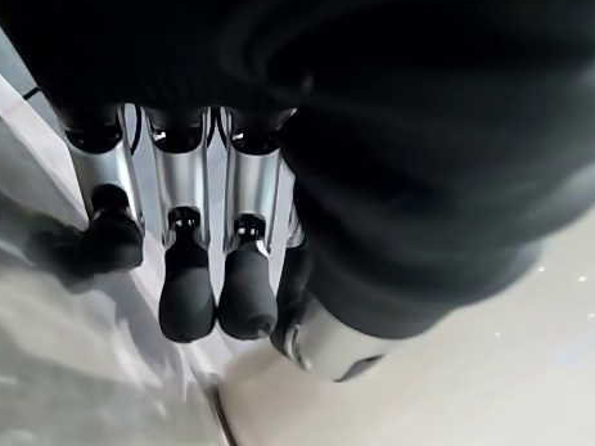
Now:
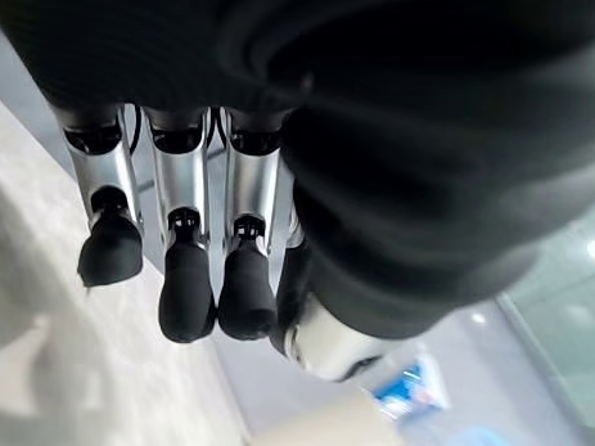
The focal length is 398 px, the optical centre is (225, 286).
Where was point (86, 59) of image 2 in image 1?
on the gripper
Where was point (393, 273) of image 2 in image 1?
on the gripper
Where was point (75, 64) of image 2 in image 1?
on the gripper
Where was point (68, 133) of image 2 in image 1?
on the gripper
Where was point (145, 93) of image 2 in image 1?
on the gripper
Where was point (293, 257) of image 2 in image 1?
on the gripper
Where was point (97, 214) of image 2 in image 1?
on the gripper
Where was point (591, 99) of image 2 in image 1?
on the gripper
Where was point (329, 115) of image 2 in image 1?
on the gripper
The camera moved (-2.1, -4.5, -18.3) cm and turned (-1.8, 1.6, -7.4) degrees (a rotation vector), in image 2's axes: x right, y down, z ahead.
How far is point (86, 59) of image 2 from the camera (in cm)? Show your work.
Same point in image 1: it moves with the camera, so can't triangulate
Depth ≈ 6.5 cm
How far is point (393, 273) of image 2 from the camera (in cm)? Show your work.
Same point in image 1: it moves with the camera, so can't triangulate
Depth ≈ 6.8 cm
